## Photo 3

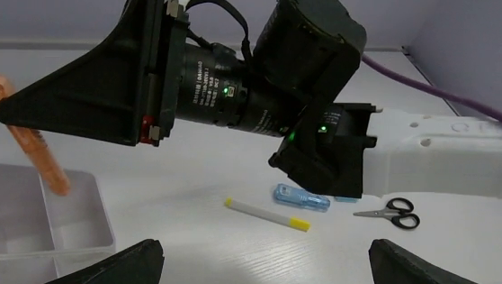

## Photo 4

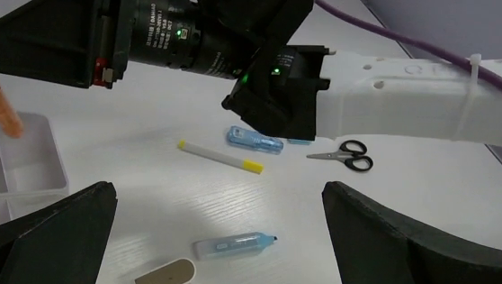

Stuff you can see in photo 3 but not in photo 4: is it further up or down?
Up.
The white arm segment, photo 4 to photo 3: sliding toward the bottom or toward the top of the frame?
Toward the bottom.
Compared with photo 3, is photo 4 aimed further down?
Yes.
